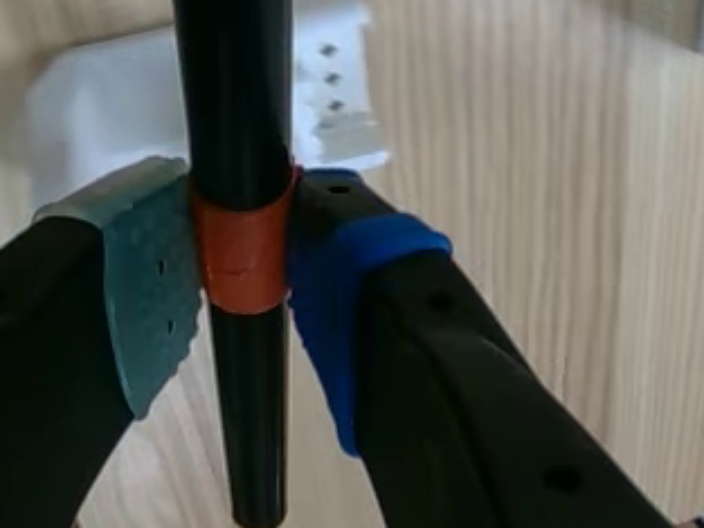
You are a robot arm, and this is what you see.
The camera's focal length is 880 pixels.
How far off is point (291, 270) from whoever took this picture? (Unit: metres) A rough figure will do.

Point (291, 270) sits about 0.12 m away.

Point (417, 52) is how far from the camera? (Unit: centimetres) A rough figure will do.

Around 24 cm.

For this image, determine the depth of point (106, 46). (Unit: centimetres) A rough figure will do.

Somewhere near 21 cm.

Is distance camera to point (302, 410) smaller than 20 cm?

no

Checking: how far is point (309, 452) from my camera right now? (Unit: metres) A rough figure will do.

Depth: 0.32 m.

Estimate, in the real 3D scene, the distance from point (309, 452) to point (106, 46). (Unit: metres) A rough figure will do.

It comes to 0.17 m.

